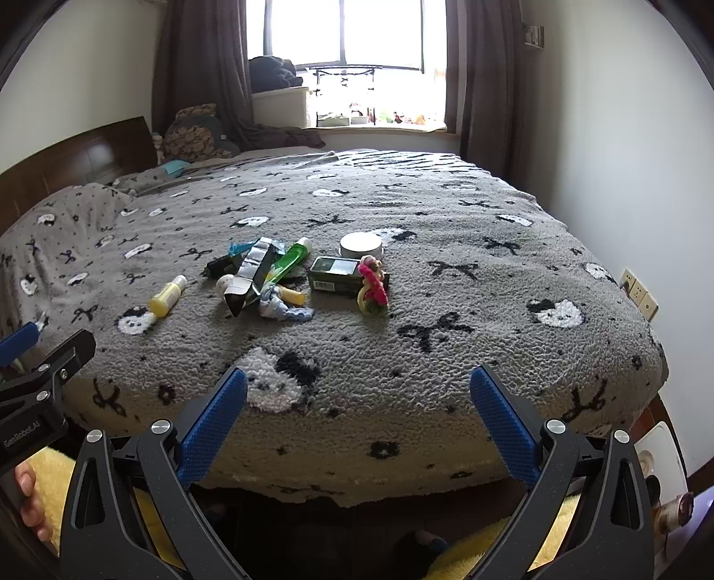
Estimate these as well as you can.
Question: Any idea how far point [236, 142] is from point [424, 96]? [m] Just the number.
Answer: 1.622

Question: From this vantage point, how far off is point [236, 142]? [m] Just the number.
Answer: 1.492

Question: From the camera, how far is point [276, 348]? [m] Just the number.
Answer: 0.276

Question: Is the distance from the camera to point [348, 138] smaller than the distance from the camera to point [424, 96]?
Answer: yes

Question: Point [338, 463] and point [312, 165]: which is further from the camera?
Answer: point [312, 165]

